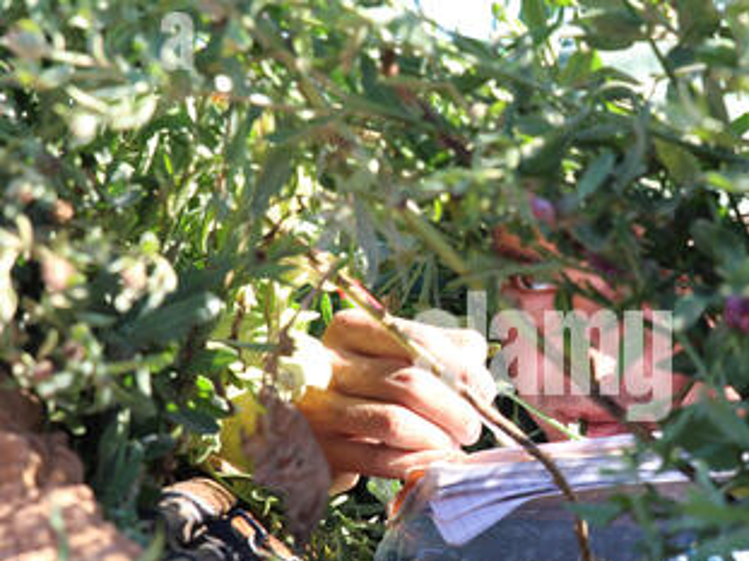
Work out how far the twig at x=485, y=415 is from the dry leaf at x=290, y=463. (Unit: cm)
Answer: 10.5 centimeters
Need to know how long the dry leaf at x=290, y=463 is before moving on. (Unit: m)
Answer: 0.062 meters
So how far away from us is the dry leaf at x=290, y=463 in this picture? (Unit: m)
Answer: 0.809 meters
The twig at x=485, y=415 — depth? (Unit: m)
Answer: 0.876 meters
